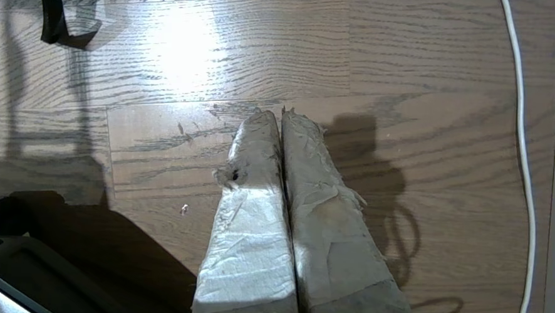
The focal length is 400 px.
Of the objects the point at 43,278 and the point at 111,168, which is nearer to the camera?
the point at 43,278

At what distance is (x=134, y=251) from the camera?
0.56 meters

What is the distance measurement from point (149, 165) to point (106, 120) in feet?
0.27

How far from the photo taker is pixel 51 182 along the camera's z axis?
53.4 cm

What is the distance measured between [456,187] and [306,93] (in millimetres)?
240

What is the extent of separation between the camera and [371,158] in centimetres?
55.0

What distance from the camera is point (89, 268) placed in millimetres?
549

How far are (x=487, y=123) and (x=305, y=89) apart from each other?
24.4 centimetres

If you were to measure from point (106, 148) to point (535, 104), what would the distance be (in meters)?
0.57

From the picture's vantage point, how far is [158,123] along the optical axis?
1.733 feet

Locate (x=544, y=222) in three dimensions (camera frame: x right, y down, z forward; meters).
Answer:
(0.363, 0.090, 0.582)

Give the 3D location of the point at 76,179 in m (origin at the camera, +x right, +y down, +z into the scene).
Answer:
(-0.277, 0.031, 0.535)

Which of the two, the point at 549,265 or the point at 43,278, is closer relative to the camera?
the point at 43,278

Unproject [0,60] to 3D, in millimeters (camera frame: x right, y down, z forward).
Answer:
(-368, -127, 503)

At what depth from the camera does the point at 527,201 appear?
575 mm

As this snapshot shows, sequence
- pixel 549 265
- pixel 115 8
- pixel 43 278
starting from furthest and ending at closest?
pixel 549 265 > pixel 115 8 > pixel 43 278

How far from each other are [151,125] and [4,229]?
0.22m

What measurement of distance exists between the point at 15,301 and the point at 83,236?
0.27 meters

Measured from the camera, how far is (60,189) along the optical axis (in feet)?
1.76

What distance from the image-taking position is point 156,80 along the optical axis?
519mm

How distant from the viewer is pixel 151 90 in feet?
1.71

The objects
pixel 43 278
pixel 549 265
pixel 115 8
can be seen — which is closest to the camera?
pixel 43 278
